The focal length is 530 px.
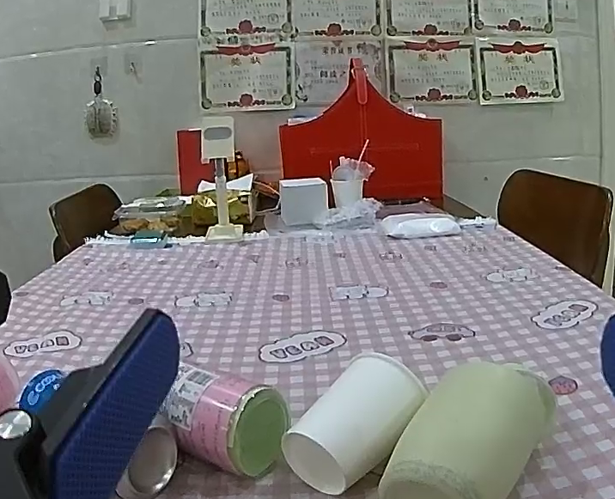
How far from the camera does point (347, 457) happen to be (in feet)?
1.02

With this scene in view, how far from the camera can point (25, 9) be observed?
139.0cm

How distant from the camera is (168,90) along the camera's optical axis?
1.46 meters

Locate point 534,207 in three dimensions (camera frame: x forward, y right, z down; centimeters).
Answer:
(109.2, 49.7, -8.4)

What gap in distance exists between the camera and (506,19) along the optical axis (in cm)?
140.3

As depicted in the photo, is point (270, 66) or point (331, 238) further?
point (270, 66)

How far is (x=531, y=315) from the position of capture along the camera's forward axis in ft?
1.87

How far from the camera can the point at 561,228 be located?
970mm

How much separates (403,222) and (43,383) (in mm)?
746

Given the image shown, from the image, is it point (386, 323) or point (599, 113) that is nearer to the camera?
point (386, 323)

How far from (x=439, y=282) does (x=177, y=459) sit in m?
0.46

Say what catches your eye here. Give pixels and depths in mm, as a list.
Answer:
- pale green bottle (465, 447): 264 mm

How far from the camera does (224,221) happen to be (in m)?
1.05

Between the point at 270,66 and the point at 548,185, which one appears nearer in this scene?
the point at 548,185

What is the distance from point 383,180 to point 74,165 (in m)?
0.94

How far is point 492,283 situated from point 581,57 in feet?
3.79

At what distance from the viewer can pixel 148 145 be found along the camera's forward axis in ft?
4.92

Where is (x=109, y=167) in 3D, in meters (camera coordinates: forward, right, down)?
(1.517, -0.602, -0.225)
